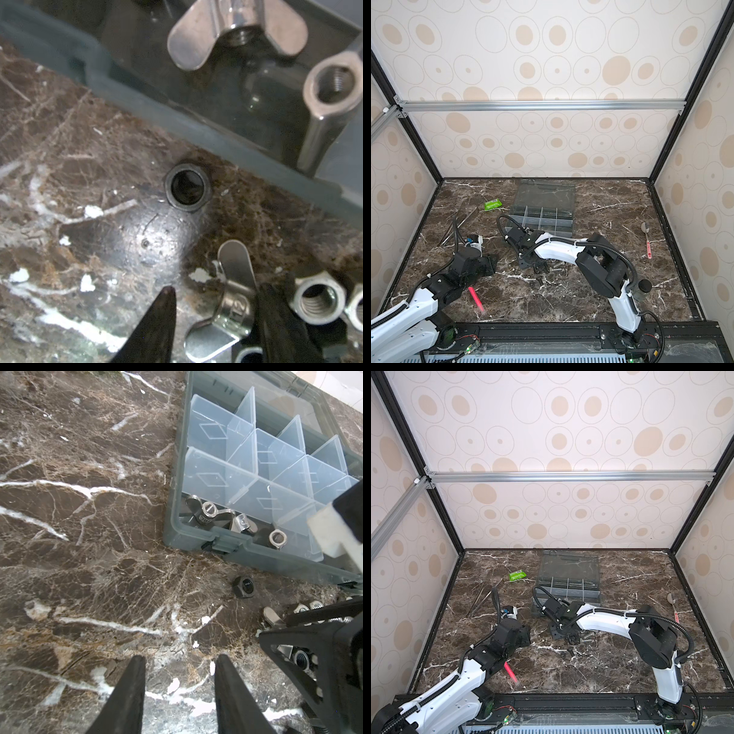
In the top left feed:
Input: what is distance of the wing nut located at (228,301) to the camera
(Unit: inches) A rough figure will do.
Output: The wing nut located at (228,301) sits about 4 in away.
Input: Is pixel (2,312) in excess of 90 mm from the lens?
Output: yes
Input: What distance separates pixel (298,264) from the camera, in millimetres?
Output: I'd estimate 95 mm.
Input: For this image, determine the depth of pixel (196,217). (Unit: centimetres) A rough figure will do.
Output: Around 10 cm.
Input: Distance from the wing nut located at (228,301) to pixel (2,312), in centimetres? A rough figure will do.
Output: About 13 cm apart.
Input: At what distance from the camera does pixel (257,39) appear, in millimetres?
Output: 79 mm or so.
